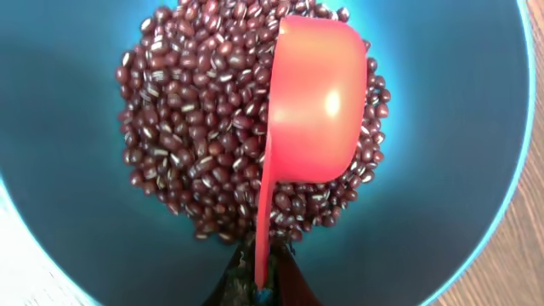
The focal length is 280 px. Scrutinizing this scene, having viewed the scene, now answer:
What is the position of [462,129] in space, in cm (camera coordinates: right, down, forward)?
(8.0, -0.9, 11.4)

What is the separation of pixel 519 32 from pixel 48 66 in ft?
0.51

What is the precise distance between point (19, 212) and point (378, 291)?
0.380 feet

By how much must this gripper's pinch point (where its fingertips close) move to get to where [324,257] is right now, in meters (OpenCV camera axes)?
(0.025, 0.014, 0.031)

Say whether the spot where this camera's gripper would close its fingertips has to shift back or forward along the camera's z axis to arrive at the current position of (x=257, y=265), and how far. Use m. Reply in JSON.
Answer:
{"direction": "back", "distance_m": 0.024}

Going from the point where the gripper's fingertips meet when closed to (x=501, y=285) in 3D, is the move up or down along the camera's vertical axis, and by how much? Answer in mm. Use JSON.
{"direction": "down", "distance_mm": 71}

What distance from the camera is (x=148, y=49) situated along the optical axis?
11.9 centimetres

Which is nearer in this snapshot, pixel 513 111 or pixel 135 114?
pixel 513 111

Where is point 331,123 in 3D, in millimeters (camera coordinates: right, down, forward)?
(19, -9, 84)

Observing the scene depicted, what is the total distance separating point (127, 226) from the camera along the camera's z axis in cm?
10.1

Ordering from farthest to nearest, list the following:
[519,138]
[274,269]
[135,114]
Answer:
1. [135,114]
2. [519,138]
3. [274,269]

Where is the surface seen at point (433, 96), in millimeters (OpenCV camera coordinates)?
(75, -25, 127)

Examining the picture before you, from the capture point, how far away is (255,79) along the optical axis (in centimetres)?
12.6

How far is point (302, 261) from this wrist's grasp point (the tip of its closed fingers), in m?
0.04

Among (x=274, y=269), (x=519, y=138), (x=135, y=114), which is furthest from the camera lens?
(x=135, y=114)

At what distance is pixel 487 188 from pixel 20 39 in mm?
158

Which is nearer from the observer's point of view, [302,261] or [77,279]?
[77,279]

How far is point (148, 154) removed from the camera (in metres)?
0.12

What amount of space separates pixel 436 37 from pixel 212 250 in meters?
0.13

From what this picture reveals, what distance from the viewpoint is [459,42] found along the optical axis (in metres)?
0.11

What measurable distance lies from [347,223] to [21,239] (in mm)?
193

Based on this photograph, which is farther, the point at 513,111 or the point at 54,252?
the point at 513,111

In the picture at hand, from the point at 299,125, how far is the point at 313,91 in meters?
0.01

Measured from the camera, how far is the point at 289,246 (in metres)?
0.14

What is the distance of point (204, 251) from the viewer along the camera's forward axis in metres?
0.12

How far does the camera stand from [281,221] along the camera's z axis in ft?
0.43

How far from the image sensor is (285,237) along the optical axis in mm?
136
